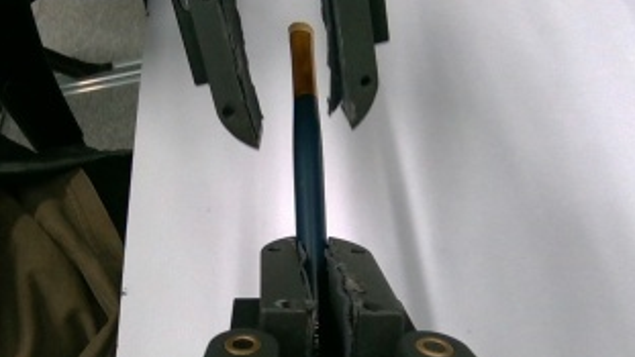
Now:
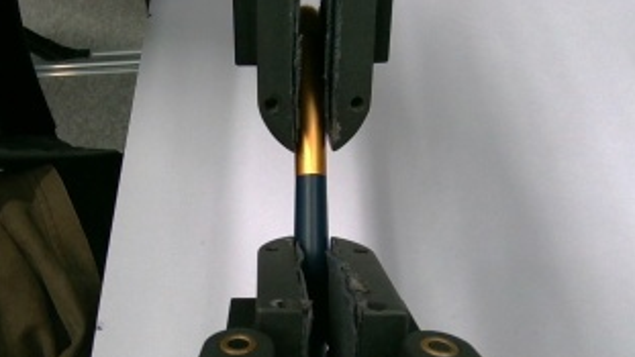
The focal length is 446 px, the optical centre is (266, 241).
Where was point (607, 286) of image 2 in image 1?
[588, 210]
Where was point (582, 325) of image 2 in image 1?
[564, 248]
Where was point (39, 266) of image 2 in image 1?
[76, 256]
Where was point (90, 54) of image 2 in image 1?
[113, 66]
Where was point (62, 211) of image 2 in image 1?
[92, 206]
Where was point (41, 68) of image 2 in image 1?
[68, 86]
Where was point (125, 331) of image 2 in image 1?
[146, 295]
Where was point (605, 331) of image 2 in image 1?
[586, 251]
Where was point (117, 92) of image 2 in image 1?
hidden
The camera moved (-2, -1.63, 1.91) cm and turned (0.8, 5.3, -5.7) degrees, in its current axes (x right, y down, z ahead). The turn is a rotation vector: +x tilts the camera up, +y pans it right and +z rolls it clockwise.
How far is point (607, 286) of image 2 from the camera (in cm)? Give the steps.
Same point in image 1: (588, 210)
Lens distortion: small
Corrected for the turn = (588, 210) rotated by (-0.8, -5.3, 5.7) degrees = (530, 246)
Parallax in x = 530 - 607 = -77 px
Pixels from centre = 530 - 266 = 264 px
Depth = (focal length · move right - pixels from centre · move ahead) / parallax = (446 · (-2) - 264 · 1.91) / (-77) = (-892 - 504.24) / (-77) = -1396.24 / (-77) = 18.1 cm
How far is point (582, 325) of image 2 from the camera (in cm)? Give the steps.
Same point in image 1: (564, 248)
Lens distortion: small
Corrected for the turn = (564, 248) rotated by (-0.8, -5.3, 5.7) degrees = (506, 280)
Parallax in x = 506 - 582 = -76 px
Pixels from centre = 506 - 266 = 240 px
Depth = (focal length · move right - pixels from centre · move ahead) / parallax = (446 · (-2) - 240 · 1.91) / (-76) = (-892 - 458.4) / (-76) = -1350.4 / (-76) = 17.8 cm
